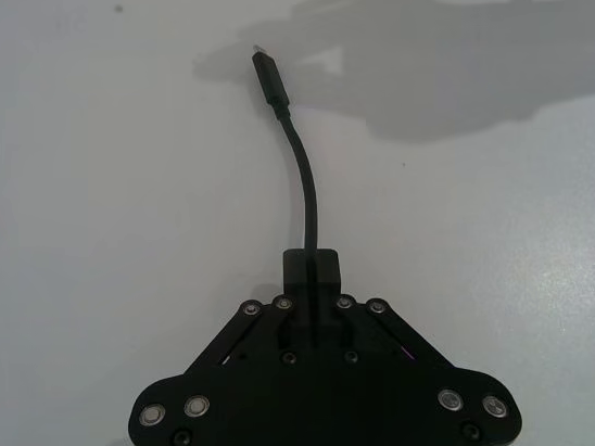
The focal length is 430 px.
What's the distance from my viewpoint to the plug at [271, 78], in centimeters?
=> About 21.6 centimeters
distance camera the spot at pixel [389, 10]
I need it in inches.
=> About 9.5 inches
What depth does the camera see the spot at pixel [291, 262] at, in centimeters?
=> About 16.7 centimeters
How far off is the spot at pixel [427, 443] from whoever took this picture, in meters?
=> About 0.092 meters
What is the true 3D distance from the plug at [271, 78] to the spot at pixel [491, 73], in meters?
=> About 0.111 meters
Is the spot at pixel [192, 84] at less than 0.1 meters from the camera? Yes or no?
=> No
